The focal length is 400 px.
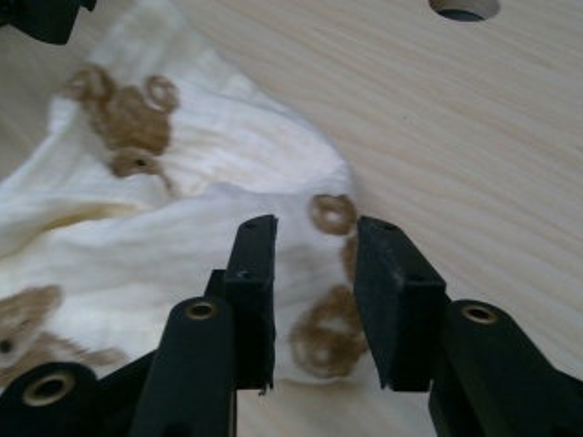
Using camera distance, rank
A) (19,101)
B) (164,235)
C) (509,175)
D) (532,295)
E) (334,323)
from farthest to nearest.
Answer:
(19,101) > (509,175) > (532,295) > (164,235) > (334,323)

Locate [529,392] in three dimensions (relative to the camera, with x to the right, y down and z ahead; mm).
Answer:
(30, 22, 52)

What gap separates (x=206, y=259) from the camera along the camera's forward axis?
5.48 inches

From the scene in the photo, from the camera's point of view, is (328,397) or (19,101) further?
(19,101)

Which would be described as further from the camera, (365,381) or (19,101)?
(19,101)

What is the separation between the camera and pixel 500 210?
7.45 inches

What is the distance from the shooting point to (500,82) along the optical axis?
0.778ft

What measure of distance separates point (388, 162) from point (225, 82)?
0.330 ft

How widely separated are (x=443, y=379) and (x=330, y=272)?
6.5 cm

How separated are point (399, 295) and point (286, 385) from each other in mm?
96

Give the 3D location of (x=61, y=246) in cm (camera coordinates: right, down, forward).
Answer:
(-8.8, 1.1, 14.7)

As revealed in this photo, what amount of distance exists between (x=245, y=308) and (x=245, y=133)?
5.19 inches

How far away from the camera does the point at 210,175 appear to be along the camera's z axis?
0.184 metres

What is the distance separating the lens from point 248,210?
0.145 metres

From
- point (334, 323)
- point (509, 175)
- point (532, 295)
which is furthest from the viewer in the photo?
point (509, 175)

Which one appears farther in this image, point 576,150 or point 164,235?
point 576,150

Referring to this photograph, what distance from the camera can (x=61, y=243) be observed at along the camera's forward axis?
0.481 ft

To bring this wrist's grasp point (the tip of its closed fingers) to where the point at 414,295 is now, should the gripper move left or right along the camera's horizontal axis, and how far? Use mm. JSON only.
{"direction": "right", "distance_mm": 17}

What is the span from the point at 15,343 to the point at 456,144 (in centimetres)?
21.7

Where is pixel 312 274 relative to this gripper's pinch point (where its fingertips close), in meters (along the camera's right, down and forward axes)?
(0.002, 0.010, 0.017)

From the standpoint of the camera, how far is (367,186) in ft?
0.654

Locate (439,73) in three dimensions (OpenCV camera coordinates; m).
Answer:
(0.090, -0.088, 0.243)

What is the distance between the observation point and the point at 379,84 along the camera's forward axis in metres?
0.240

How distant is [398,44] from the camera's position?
0.260 meters

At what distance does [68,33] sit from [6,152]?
0.314ft

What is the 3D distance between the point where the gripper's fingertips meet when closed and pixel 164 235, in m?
0.055

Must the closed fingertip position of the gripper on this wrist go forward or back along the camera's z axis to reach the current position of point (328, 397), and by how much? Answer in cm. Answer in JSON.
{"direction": "forward", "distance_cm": 3.5}
